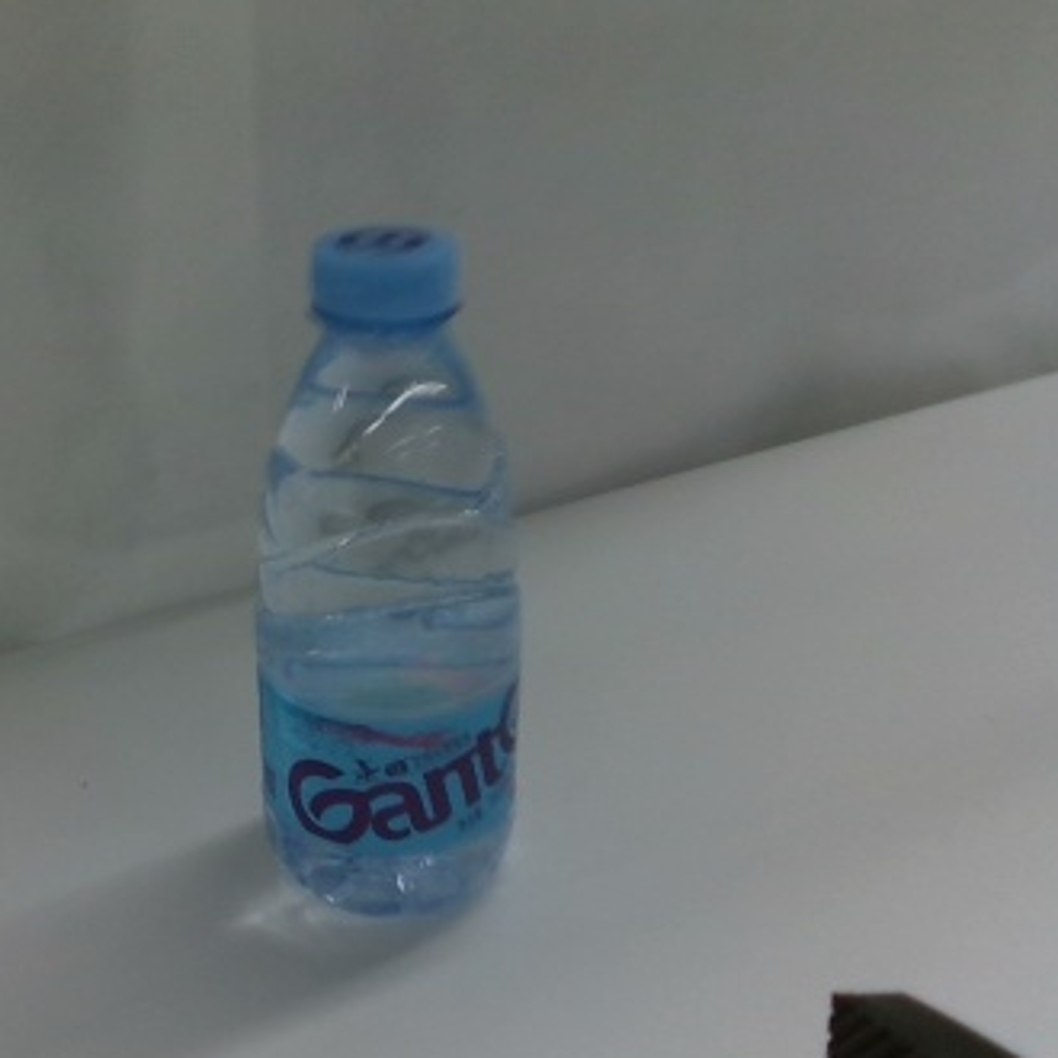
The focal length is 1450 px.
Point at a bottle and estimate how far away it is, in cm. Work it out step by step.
Pixel: (389, 620)
Edges: (387, 229), (387, 915)
Apparent span = 915 - 229 = 686 px
Real span ≈ 16.5 cm
Depth = focal length * real span / apparent span = 1450 * 16.5 / 686 = 34.9 cm
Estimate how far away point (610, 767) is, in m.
0.404
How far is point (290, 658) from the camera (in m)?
0.338
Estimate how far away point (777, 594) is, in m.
0.482
